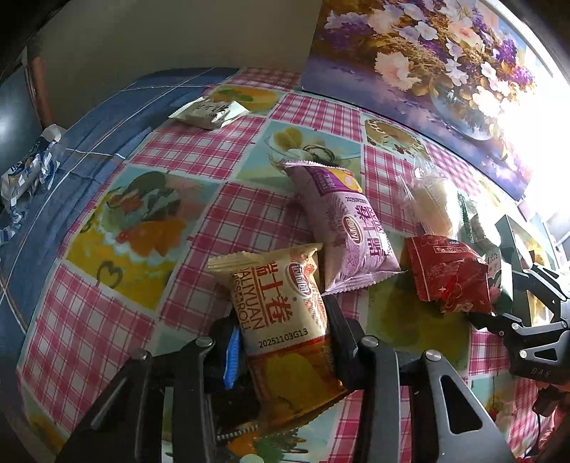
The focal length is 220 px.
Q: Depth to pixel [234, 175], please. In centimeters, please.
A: 18.3
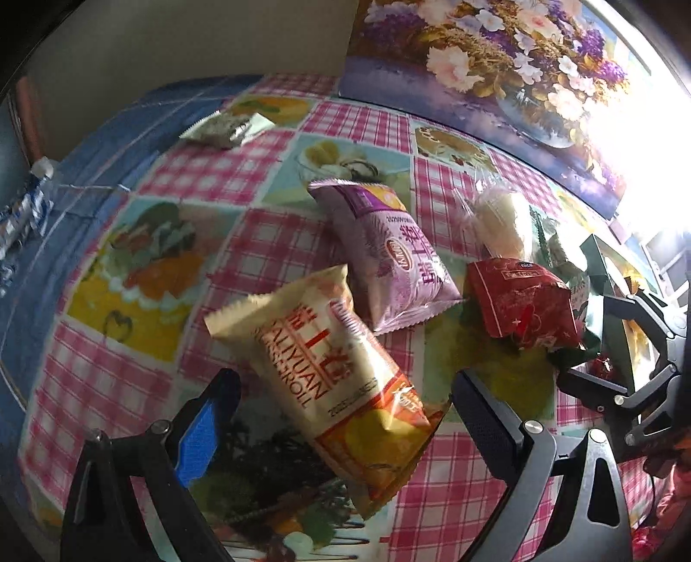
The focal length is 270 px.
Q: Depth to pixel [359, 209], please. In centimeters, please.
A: 13.8
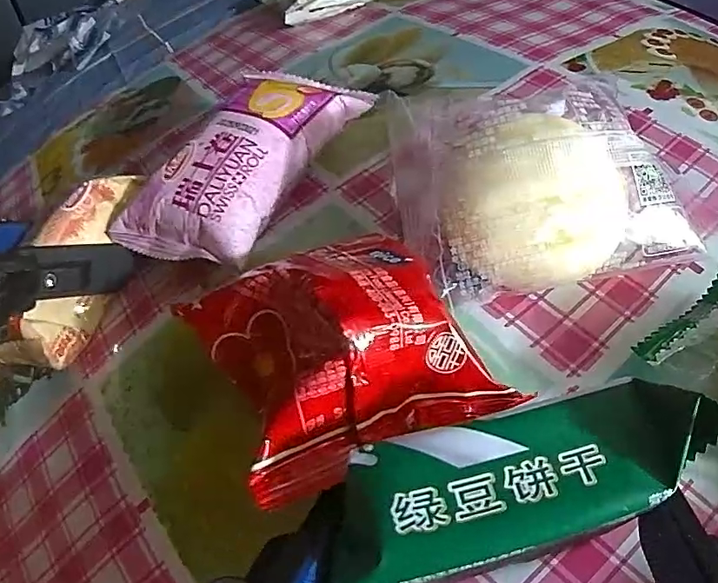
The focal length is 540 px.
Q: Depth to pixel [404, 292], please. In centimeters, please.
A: 12.3
